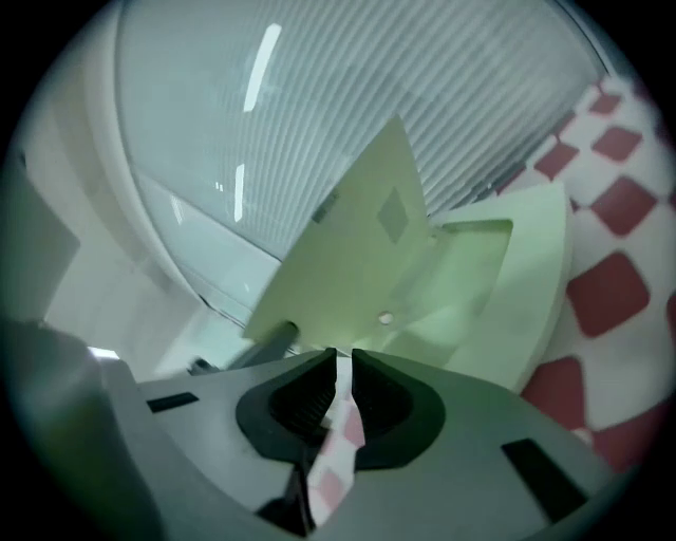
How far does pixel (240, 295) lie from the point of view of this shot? 123.6 cm.
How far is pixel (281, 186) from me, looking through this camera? 40.0 cm.
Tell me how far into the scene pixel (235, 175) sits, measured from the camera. 40.5 cm.
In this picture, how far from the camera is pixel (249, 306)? 141.4 cm.
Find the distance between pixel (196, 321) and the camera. 262.8 cm.
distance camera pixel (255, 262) 73.3 cm.
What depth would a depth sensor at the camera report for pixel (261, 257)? 68.0 cm.
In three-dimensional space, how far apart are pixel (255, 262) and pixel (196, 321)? 341.7 cm.
